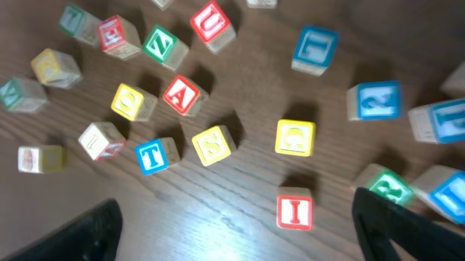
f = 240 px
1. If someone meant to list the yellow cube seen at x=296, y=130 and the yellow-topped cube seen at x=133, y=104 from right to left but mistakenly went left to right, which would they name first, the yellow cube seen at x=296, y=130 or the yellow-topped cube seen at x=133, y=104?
The yellow-topped cube.
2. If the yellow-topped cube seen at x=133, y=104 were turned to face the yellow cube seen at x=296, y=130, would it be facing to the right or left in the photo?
Right.
